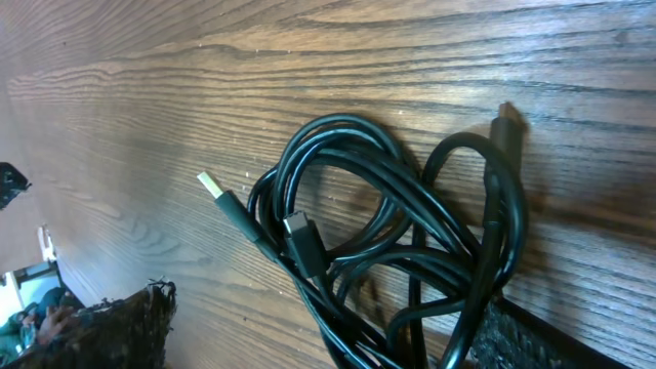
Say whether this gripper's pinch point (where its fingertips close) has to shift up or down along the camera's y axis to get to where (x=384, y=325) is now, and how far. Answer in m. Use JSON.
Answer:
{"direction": "down", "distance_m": 0.039}

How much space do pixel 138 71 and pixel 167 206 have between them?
0.381ft

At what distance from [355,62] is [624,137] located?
0.10 metres

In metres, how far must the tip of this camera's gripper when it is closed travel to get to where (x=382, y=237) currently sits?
0.06

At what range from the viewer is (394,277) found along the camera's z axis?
0.16 metres

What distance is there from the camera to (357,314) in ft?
0.59

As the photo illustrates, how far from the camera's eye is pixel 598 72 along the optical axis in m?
0.10

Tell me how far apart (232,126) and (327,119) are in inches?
3.26

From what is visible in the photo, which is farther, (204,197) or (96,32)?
(96,32)

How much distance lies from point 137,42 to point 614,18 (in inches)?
11.46

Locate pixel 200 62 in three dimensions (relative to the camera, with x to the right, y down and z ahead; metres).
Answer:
(-0.081, -0.078, 0.215)

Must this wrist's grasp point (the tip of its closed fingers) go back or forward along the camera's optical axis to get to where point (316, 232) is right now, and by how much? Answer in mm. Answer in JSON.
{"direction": "forward", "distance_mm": 54}

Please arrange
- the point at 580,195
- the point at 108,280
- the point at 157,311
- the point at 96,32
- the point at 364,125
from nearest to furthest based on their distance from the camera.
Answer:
the point at 157,311 < the point at 580,195 < the point at 364,125 < the point at 96,32 < the point at 108,280

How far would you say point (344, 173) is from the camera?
0.533 ft

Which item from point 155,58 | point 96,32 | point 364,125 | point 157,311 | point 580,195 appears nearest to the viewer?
point 157,311

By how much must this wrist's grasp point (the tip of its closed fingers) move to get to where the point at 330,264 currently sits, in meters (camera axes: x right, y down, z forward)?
(0.003, 0.004, 0.065)

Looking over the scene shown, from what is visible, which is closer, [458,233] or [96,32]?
[458,233]

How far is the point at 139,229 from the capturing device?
1.160 feet

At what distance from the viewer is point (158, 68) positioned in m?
0.25

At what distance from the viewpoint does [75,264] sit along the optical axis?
0.61m

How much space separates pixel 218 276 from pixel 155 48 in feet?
0.59

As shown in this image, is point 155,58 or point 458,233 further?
point 155,58

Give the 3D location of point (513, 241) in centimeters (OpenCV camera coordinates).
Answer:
(5.8, 1.8, 10.3)

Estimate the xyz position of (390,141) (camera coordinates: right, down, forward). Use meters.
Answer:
(0.027, -0.017, 0.138)

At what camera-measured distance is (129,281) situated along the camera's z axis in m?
0.42

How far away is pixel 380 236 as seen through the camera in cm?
14.8

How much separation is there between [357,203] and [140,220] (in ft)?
0.92
